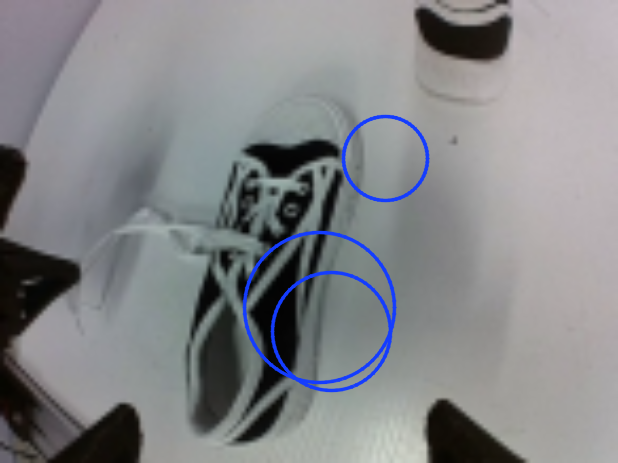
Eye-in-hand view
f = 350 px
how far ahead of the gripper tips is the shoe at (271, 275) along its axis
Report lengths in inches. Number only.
3.8
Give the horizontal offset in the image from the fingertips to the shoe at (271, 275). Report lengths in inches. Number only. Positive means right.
-0.3
